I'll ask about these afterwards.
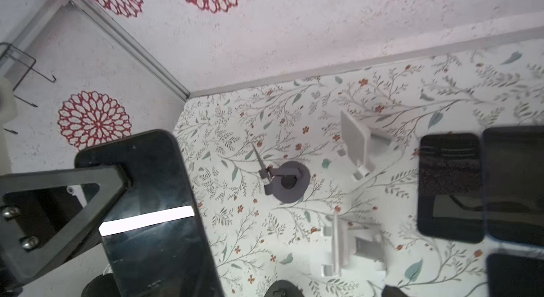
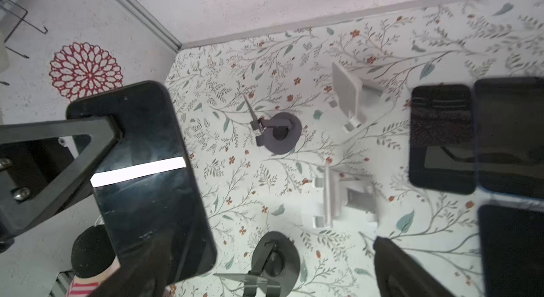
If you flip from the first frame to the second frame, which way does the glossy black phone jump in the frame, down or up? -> up
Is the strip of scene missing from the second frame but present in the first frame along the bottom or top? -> top
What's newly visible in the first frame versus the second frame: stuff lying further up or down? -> up
